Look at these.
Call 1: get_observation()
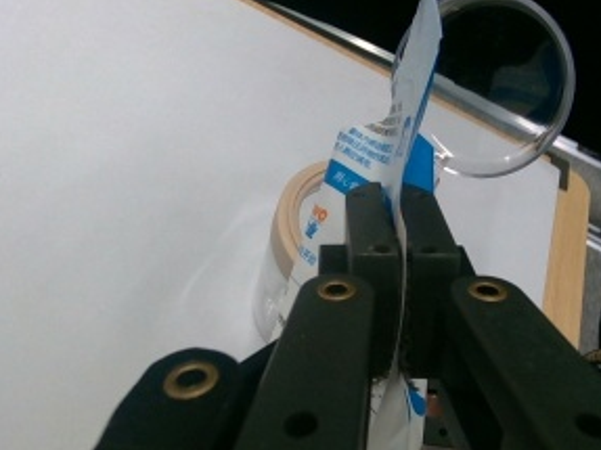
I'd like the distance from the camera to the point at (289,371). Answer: 2.3 inches.
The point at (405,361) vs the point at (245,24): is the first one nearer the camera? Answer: Yes.
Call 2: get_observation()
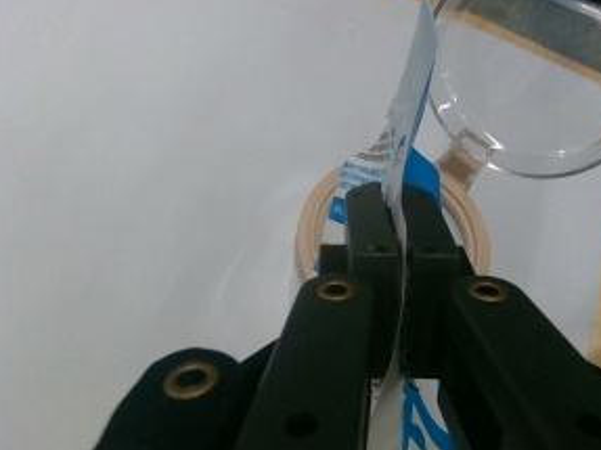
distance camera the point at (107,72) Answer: 12.5 inches.
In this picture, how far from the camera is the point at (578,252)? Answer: 11.3 inches.
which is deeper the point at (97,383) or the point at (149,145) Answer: The point at (149,145).
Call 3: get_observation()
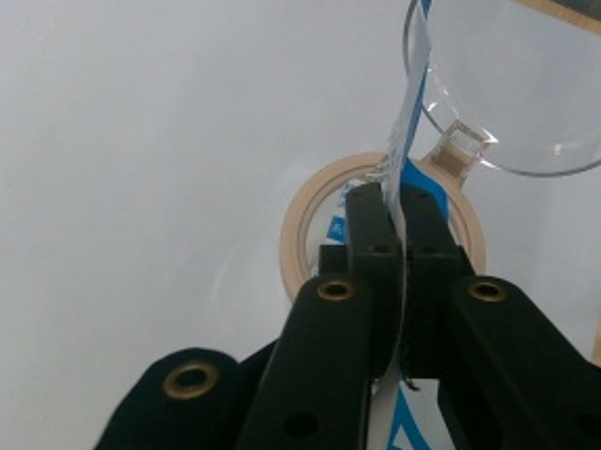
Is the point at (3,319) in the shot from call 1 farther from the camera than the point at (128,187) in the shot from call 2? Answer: No.
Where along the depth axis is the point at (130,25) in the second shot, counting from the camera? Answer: 13.1 inches.
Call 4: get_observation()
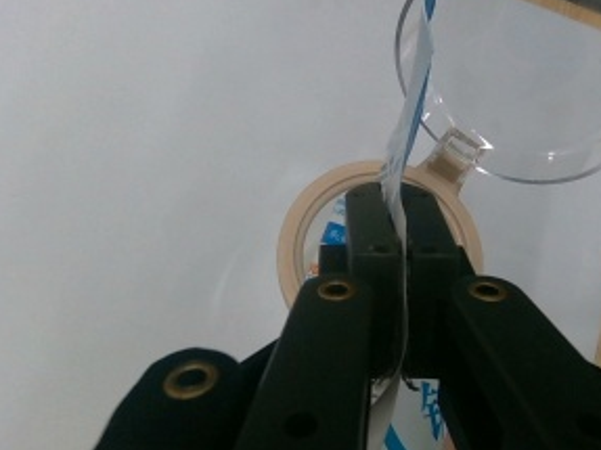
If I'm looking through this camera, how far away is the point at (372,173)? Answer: 7.0 inches.
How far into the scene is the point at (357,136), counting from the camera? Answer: 11.4 inches.
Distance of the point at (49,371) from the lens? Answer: 9.9 inches.
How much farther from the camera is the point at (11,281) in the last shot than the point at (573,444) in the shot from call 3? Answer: 8.7 inches.
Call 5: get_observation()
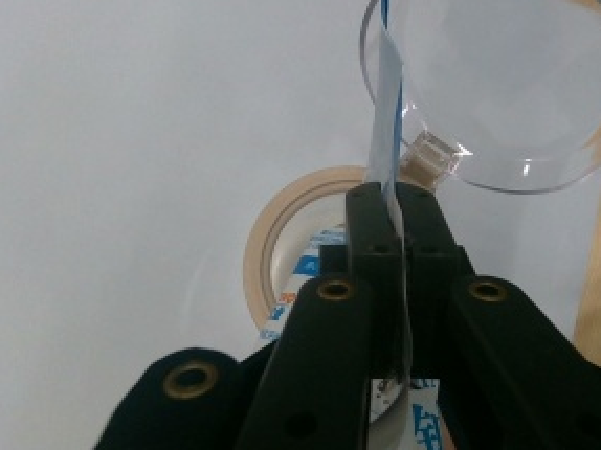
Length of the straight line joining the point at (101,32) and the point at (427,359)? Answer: 11.2 inches.
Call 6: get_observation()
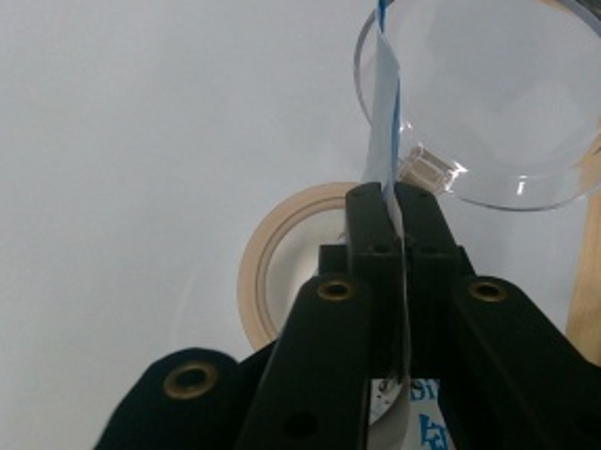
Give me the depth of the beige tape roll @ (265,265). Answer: 6.5 inches.
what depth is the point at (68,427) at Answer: 9.3 inches.
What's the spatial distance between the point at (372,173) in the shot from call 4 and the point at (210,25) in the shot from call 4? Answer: 7.7 inches.
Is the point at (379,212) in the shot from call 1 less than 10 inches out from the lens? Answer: Yes.
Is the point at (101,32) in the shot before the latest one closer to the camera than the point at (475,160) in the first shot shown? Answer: No.
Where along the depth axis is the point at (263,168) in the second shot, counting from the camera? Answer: 11.7 inches.
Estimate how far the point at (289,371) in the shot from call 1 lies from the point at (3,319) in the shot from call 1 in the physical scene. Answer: 9.3 inches.
